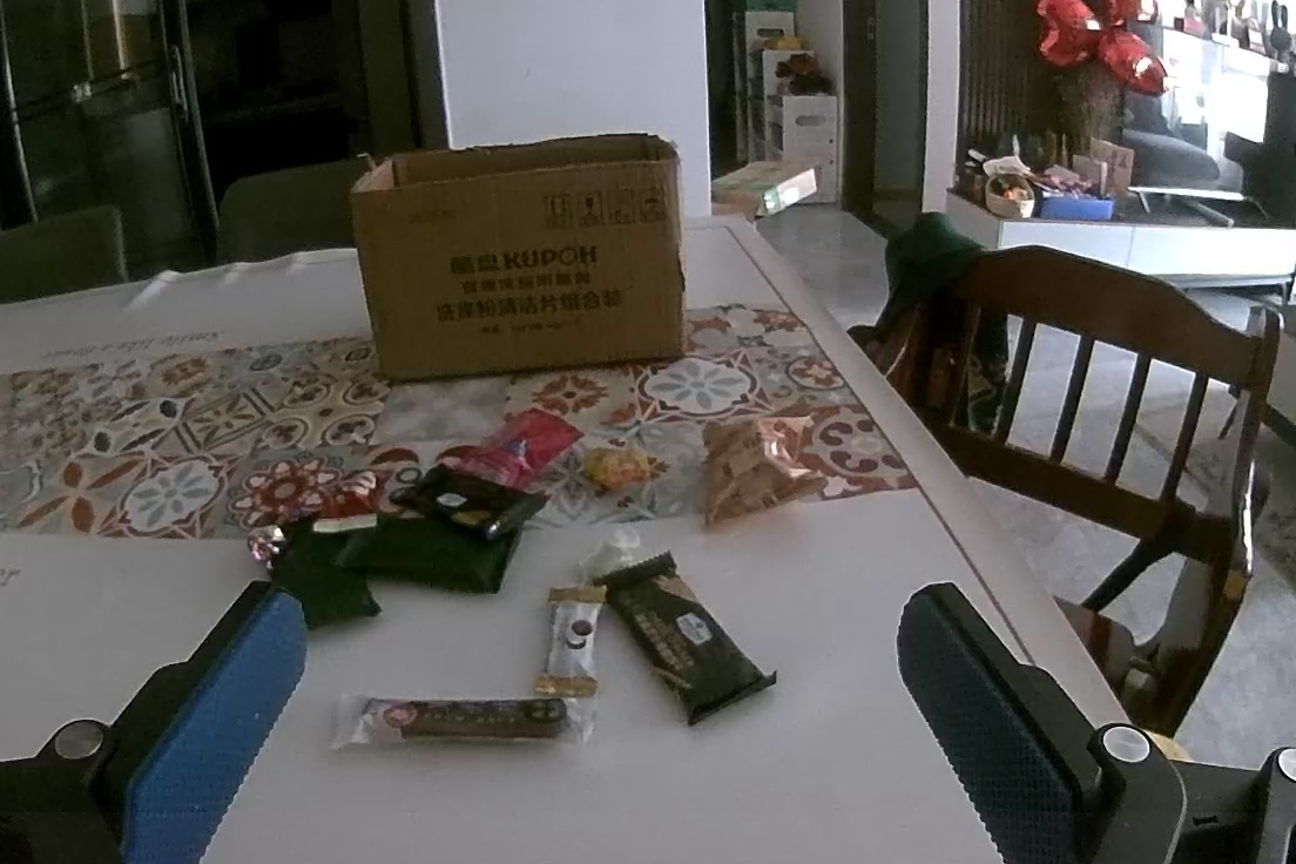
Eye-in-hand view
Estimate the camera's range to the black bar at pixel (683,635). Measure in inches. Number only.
11.6
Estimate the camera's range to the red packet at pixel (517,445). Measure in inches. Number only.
16.3
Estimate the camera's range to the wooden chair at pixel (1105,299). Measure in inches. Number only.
19.8
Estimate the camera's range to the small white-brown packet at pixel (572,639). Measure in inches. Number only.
11.7
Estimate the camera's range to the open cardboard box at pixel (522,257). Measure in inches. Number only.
19.6
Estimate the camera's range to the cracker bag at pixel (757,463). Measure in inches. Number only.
14.5
